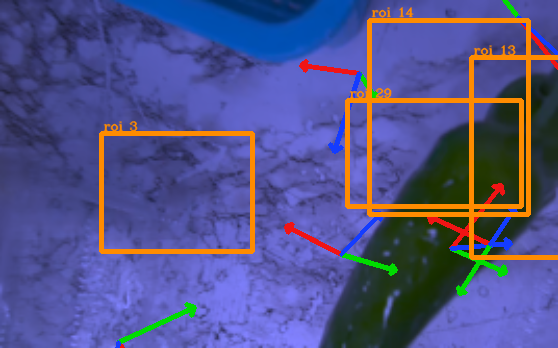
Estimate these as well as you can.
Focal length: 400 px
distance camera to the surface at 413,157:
23.7 cm
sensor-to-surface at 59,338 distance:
34.9 cm
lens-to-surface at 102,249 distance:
33.6 cm
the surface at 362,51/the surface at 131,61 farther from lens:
the surface at 131,61
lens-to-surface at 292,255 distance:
26.7 cm
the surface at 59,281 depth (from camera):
35.3 cm
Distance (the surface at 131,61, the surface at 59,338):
21.9 cm
